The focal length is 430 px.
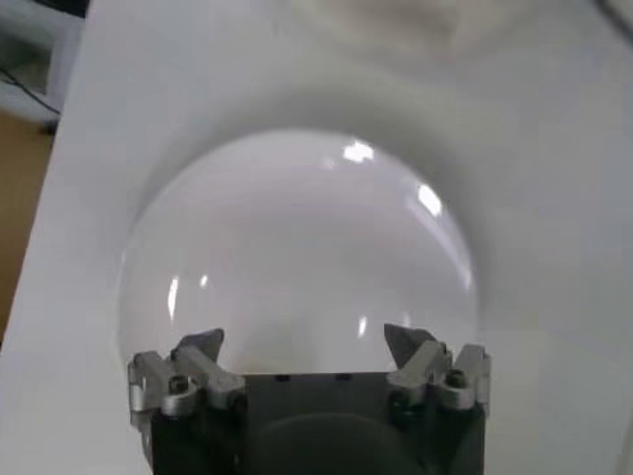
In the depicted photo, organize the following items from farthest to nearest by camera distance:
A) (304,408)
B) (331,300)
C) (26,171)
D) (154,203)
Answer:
(26,171) → (331,300) → (154,203) → (304,408)

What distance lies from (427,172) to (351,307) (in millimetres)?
143

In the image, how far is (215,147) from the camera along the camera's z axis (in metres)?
0.38

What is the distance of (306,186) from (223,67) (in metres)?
0.13

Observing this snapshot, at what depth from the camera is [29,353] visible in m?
0.37

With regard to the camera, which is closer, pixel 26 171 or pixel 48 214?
pixel 48 214

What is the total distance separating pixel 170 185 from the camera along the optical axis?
35.1 cm

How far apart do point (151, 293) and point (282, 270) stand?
118 mm

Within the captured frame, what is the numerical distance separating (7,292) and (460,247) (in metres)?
1.20

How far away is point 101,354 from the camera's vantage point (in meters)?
0.37

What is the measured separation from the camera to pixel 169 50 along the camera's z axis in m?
0.37

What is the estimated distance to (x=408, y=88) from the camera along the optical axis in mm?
393

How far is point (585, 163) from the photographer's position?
413 millimetres

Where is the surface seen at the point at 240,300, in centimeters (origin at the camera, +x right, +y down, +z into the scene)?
(-6.9, 5.7, 38.1)

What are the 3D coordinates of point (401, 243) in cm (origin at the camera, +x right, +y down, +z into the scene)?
(7.6, 0.5, 38.8)

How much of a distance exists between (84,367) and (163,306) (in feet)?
0.31

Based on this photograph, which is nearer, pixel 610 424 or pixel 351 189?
pixel 351 189

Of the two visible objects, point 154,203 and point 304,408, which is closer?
point 304,408

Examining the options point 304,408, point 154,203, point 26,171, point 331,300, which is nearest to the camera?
point 304,408

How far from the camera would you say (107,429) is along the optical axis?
0.38 metres

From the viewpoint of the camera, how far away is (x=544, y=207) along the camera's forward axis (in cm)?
41.1

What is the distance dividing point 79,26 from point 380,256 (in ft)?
2.68

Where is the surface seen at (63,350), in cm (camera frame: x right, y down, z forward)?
(-23.0, 10.3, 37.1)
